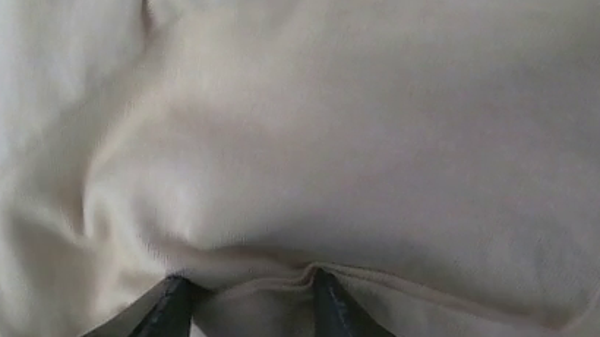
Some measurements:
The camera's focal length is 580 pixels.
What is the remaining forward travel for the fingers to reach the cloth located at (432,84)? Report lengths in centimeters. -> about 1.9 centimeters
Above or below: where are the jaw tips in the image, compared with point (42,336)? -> above
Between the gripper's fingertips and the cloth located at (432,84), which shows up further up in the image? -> the cloth located at (432,84)
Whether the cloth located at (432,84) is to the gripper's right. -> yes
